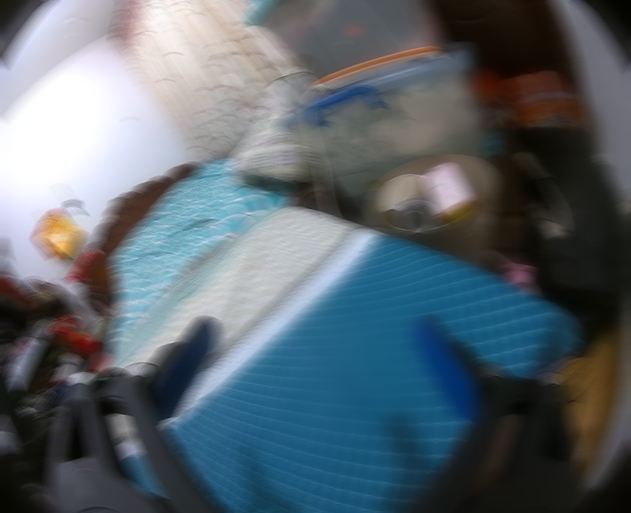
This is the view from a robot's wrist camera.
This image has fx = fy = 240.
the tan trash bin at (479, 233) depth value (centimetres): 28.7
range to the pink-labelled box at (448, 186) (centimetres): 30.8
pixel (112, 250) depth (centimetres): 166.5
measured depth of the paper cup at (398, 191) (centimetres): 39.4
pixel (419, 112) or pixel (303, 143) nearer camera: pixel (419, 112)
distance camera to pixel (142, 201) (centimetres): 185.0
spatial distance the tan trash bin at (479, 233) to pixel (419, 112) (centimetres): 23.5
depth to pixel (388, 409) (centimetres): 15.4
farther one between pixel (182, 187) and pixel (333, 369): pixel (182, 187)
